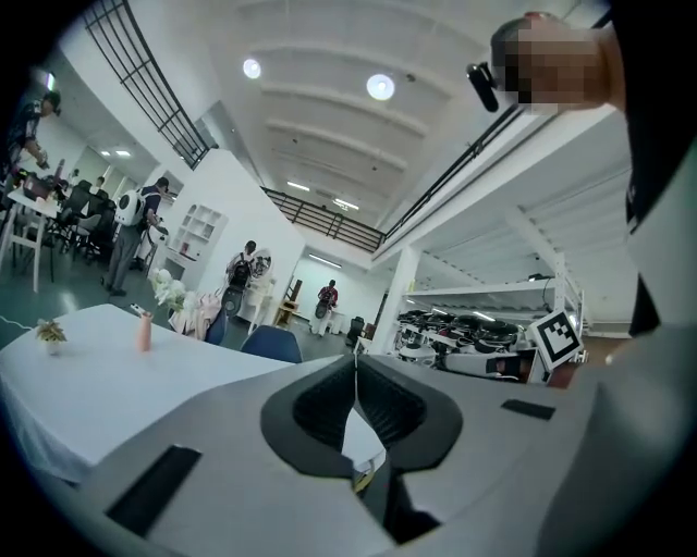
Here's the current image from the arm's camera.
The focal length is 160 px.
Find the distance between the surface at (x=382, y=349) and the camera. approximately 219 centimeters
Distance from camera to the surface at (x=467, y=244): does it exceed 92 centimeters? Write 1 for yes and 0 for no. 1
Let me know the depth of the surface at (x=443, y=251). approximately 283 centimeters
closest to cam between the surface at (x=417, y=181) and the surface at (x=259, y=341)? the surface at (x=259, y=341)
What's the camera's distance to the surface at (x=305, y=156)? approximately 570 centimeters
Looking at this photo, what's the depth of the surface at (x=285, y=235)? approximately 320 centimeters
